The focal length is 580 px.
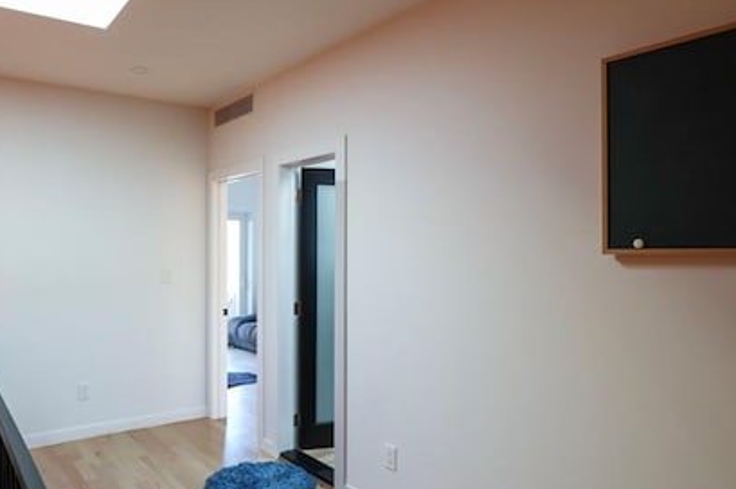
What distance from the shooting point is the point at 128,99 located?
428cm

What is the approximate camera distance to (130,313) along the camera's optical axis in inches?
168

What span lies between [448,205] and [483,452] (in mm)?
1096

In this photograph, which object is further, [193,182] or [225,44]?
[193,182]

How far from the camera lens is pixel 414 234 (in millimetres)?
2889

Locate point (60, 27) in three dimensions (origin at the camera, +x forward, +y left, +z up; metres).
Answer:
(2.91, 1.63, 1.15)

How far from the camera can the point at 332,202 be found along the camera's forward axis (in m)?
4.09

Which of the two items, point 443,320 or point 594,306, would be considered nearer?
point 594,306

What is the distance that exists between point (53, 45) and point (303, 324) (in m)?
2.30

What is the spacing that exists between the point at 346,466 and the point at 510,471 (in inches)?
43.8

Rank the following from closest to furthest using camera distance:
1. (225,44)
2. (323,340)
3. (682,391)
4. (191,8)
(682,391) → (191,8) → (225,44) → (323,340)

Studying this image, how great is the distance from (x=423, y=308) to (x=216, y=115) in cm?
266

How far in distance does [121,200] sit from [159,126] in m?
0.67

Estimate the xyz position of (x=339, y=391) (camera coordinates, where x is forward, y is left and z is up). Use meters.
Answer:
(3.29, 0.17, -0.84)

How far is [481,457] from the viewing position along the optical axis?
8.42 feet

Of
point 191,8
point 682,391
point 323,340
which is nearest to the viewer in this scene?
point 682,391

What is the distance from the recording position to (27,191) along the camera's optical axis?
3769mm

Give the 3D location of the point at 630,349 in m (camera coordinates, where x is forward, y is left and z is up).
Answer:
(2.11, -0.88, -0.36)

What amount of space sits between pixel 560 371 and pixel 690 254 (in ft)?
2.08

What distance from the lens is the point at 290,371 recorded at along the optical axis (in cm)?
390

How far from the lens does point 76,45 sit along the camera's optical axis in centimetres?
316

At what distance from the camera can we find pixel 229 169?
14.3 feet

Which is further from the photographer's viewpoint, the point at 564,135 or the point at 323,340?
the point at 323,340
